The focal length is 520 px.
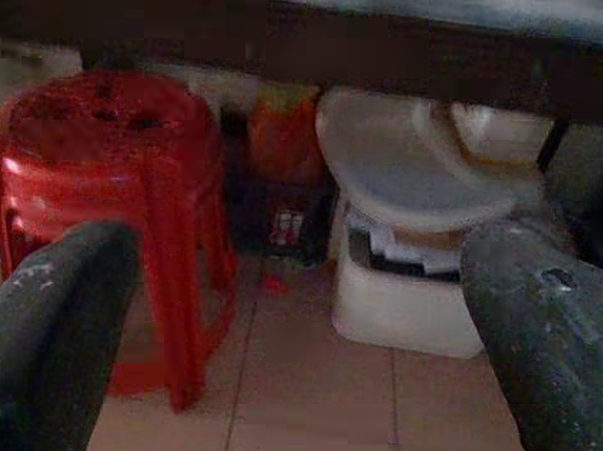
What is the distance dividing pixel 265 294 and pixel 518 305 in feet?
3.197

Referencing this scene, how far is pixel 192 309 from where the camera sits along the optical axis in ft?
2.400

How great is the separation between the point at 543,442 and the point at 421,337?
0.928 metres

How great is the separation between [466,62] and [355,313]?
0.590 m

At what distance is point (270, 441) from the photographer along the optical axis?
843mm

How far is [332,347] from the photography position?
97.7cm

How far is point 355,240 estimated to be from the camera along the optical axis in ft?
2.901

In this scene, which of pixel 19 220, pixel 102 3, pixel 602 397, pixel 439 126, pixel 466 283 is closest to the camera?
pixel 602 397

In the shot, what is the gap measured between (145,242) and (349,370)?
49.2 centimetres

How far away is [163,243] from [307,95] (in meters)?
0.481

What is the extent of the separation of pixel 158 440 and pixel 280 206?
48.5 centimetres

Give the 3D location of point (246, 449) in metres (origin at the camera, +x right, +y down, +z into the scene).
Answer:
(-0.089, 0.357, 0.830)

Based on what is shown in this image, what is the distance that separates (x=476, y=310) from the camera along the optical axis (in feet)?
0.318

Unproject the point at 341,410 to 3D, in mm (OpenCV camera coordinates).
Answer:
(67, 316, 895)

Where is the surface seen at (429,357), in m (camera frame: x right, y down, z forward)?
(0.239, 0.248, 0.996)

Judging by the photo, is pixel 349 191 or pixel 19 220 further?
pixel 349 191

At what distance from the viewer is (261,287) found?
105.2 cm

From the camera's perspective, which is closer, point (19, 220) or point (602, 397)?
point (602, 397)

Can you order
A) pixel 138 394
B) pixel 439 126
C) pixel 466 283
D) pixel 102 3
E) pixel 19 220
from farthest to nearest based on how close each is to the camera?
1. pixel 439 126
2. pixel 138 394
3. pixel 19 220
4. pixel 102 3
5. pixel 466 283

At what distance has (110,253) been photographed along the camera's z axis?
83 mm

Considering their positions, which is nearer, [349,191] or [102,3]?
[102,3]

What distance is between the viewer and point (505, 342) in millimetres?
85

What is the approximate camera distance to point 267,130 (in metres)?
0.985
